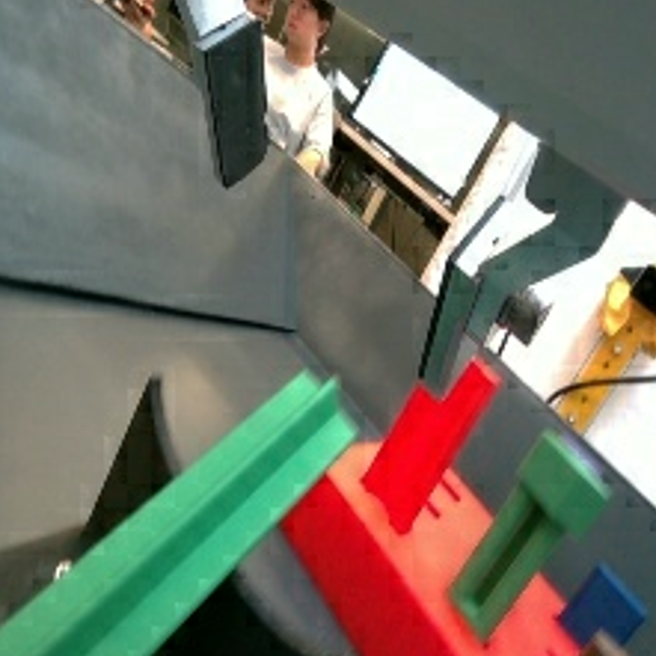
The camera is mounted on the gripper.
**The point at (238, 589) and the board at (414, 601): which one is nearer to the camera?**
The point at (238, 589), I think.

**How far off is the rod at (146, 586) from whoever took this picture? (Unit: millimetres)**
149 mm or so.

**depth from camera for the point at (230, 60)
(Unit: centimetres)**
It's roughly 14.1 cm from the lens.

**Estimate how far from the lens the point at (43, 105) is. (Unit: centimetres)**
I'd say 35.0 cm.

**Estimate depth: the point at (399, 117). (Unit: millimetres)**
2465 mm.

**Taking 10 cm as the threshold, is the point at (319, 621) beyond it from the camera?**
Yep.

